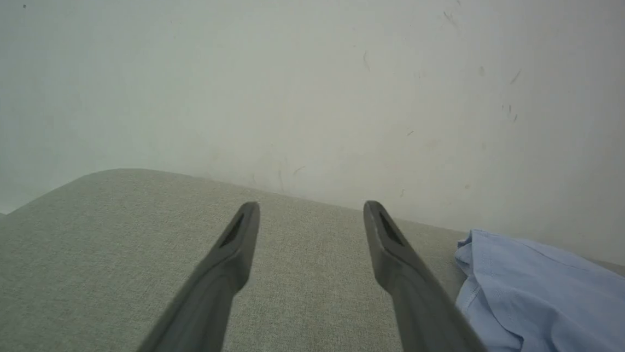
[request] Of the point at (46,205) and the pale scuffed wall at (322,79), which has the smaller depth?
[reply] the point at (46,205)
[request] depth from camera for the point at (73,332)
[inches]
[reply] 7.7 in
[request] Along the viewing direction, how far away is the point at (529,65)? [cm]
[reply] 44.3 cm
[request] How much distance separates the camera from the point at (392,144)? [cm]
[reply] 52.9 cm
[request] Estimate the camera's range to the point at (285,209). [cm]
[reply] 39.6 cm
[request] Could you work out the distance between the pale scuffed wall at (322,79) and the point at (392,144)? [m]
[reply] 0.184 m
